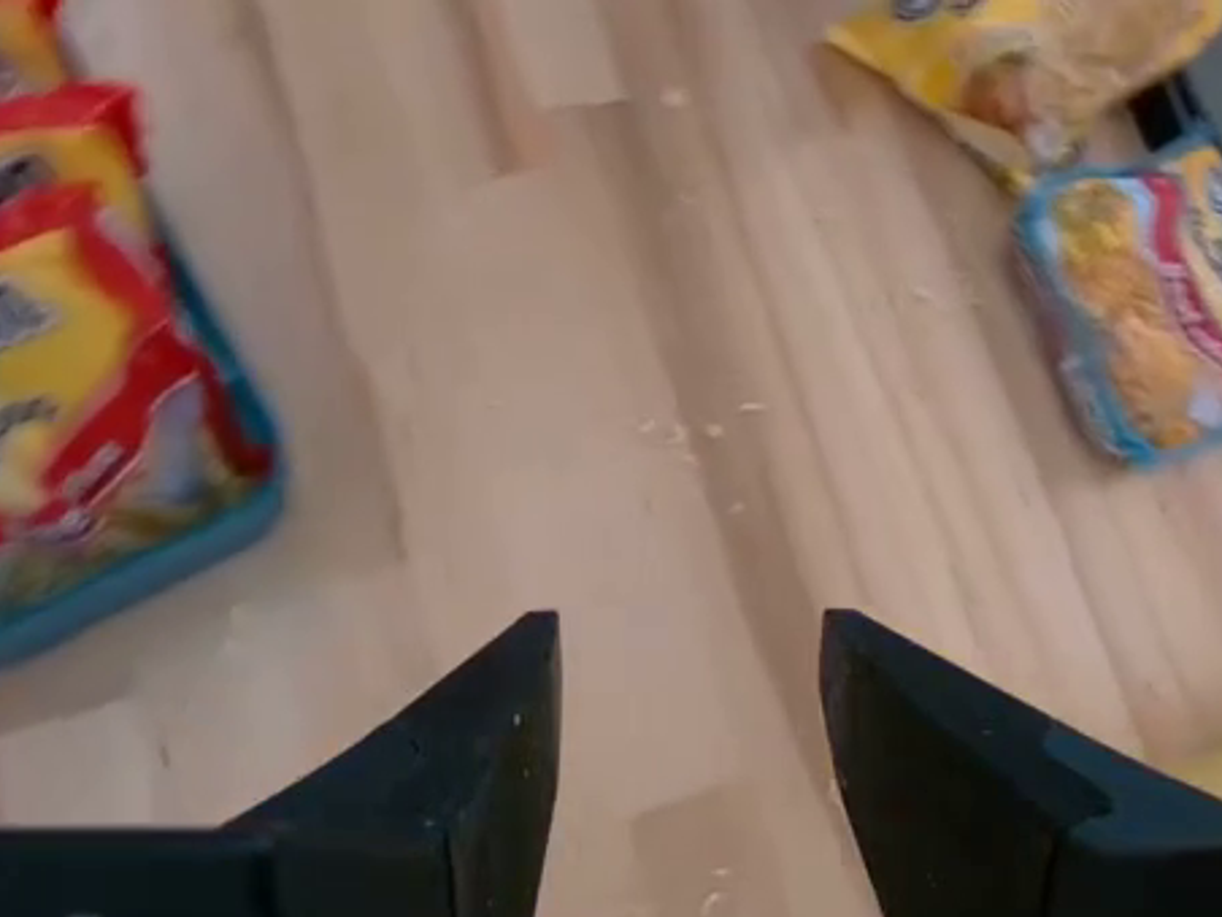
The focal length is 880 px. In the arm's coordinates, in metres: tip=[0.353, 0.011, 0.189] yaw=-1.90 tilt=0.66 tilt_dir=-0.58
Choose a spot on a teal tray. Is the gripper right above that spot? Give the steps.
Teal tray: pixel (82, 596)
Going straight down, the gripper lands at: (533, 703)
Offset right in the image ≈ -0.123 m
Offset up in the image ≈ 0.022 m
Image right, in the arm's axes = (cos(yaw), sin(yaw)) = (cos(-1.90), sin(-1.90)) = (-0.323, -0.946)
Image up, in the arm's axes = (-sin(yaw), cos(yaw)) = (0.946, -0.323)
Move = offset right × image right + offset up × image up = -0.123 × (-0.323, -0.946) + 0.022 × (0.946, -0.323) = (0.061, 0.109) m
Target = tip + move = (0.353, 0.011) + (0.061, 0.109) = (0.414, 0.120) m
Length of the move = √(0.061² + 0.109²) = 0.125 m
Lined up (within 0.02 m)? 0.125 ≥ 0.02, so no
